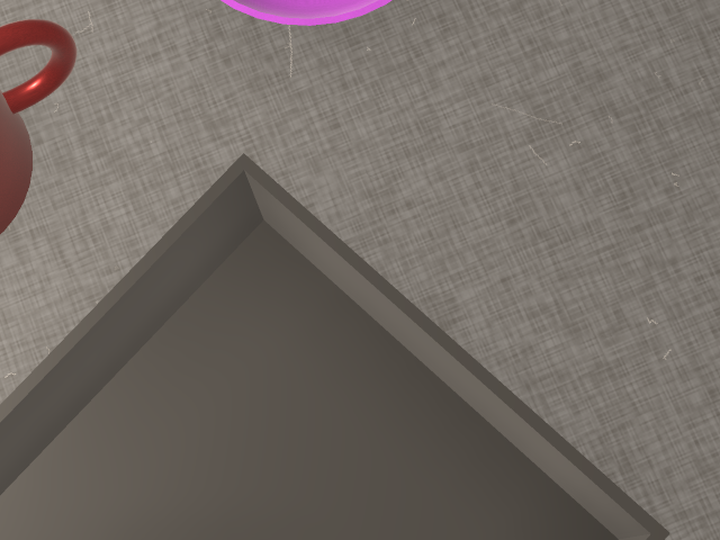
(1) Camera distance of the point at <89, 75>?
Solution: ~589mm.
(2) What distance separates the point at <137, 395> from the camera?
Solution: ~555mm.
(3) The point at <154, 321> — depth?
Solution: ~547mm.
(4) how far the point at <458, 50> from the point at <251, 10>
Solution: ~90mm.
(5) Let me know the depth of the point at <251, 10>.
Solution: ~565mm.
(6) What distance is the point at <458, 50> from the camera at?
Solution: ~586mm.
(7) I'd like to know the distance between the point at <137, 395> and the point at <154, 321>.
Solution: ~32mm.
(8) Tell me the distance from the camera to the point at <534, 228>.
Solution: ~568mm.
